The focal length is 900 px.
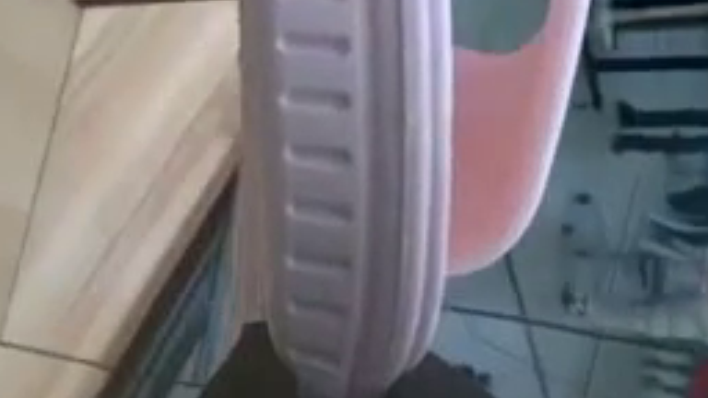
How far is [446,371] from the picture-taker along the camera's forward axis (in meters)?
0.09

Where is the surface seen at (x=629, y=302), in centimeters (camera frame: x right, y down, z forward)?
(148.7, 57.0, 513.4)

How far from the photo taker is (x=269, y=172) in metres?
0.09

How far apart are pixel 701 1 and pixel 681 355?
6.620ft

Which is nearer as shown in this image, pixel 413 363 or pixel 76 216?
pixel 413 363

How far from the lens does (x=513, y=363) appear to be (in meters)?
4.10

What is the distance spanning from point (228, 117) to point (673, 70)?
512.5 centimetres

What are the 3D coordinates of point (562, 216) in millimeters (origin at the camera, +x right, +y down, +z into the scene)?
(1044, 92, 4733)

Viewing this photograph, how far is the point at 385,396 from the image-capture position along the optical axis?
8.8cm

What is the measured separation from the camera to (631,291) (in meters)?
5.16

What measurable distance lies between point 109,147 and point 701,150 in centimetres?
518.8

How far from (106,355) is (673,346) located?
480.8cm

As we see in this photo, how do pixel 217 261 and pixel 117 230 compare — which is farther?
pixel 217 261

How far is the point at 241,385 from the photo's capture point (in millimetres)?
85

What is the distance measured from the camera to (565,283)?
4.79m

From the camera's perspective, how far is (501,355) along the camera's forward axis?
12.981ft

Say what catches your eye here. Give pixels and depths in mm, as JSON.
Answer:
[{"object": "pink slide", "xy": [333, 26], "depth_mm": 84}]

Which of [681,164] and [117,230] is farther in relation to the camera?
[681,164]
